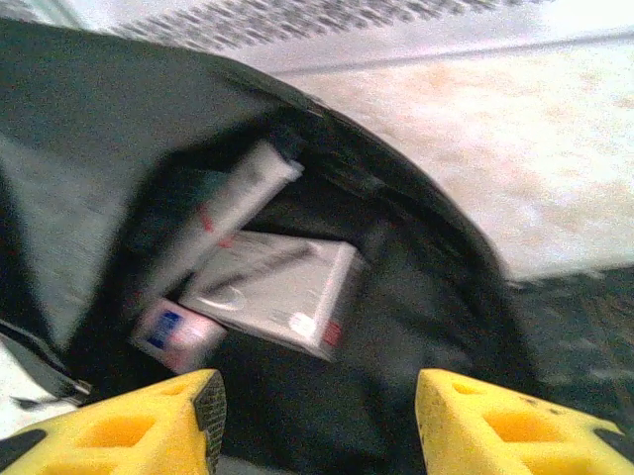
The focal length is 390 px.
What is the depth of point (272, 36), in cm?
56.0
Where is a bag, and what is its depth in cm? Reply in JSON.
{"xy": [113, 123], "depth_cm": 23.1}
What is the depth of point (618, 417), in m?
0.24
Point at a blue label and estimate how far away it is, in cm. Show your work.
Position in the image: (168, 321)
Edge pixels: (154, 345), (173, 313)
Span in pixels = √((173 − 154)² + (345 − 313)²) = 37 px
Real span ≈ 3.1 cm
Distance = focal length × real span / span in pixels = 390 × 3.1 / 37 = 32.7 cm
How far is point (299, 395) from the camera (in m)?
0.30
